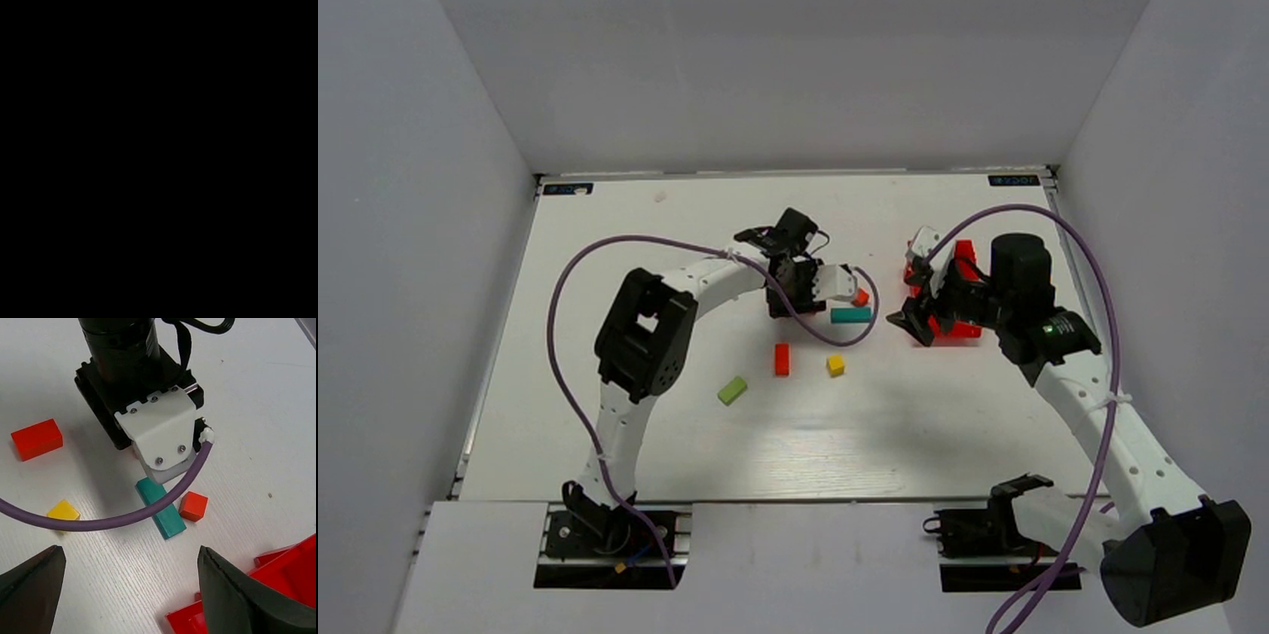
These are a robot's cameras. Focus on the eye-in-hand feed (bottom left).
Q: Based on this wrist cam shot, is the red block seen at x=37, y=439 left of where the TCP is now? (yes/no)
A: yes
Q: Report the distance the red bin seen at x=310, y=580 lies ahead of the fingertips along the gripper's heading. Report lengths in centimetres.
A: Still 9.4 cm.
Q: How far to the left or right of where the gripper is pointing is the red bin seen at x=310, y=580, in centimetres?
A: Roughly 19.2 cm to the right.
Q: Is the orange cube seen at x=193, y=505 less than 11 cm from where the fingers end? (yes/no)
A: no
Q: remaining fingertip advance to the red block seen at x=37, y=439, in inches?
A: 8.2 in.
